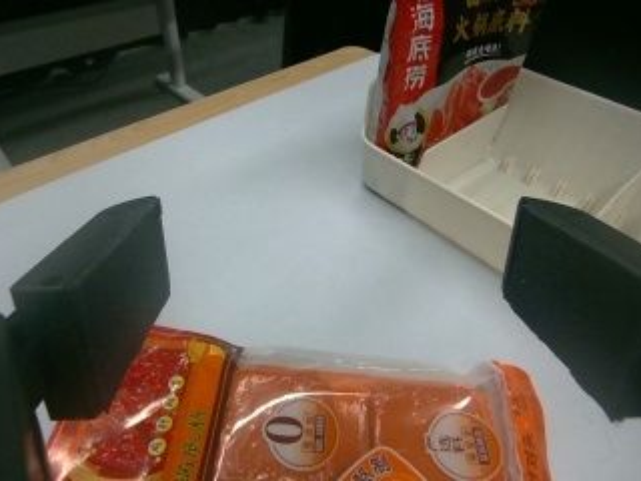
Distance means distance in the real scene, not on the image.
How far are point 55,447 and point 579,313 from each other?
23.9 cm

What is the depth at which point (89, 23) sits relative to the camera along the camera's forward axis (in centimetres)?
149.4

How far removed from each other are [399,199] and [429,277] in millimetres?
74

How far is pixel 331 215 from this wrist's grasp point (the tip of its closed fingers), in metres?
0.26

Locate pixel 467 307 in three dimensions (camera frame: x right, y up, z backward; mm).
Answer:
(102, -47, -304)

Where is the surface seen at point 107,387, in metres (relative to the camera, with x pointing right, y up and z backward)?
(-0.036, -0.025, -0.073)

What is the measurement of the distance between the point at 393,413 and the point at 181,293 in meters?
0.16

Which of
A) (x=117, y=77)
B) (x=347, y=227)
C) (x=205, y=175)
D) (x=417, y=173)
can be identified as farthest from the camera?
(x=117, y=77)

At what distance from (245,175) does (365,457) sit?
26.4cm

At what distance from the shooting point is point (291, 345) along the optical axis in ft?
0.89

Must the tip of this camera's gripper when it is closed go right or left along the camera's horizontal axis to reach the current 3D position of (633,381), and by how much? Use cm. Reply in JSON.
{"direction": "right", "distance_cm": 5.1}

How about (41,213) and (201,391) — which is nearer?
(201,391)

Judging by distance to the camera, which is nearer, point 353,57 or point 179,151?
point 179,151

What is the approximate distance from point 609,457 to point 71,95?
6.859 feet

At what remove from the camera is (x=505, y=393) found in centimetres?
24.6

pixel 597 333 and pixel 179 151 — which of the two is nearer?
pixel 597 333

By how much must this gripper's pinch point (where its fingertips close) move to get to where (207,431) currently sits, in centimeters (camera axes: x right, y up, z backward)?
(-5.8, -10.0, -10.7)

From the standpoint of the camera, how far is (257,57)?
217.4 centimetres

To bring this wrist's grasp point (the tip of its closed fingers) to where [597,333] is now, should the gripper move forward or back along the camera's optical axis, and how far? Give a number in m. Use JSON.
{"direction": "back", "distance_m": 0.029}

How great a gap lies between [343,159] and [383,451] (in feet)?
0.92

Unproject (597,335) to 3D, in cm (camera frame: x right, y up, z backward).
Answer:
(5.0, -1.7, -7.9)

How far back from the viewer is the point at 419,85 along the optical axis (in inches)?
12.87

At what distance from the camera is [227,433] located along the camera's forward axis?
0.699 feet

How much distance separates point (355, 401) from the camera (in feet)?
0.75

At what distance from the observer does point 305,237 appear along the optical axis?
1.124 feet

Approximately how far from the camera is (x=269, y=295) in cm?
29.9

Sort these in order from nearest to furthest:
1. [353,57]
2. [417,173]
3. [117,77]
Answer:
[417,173]
[353,57]
[117,77]
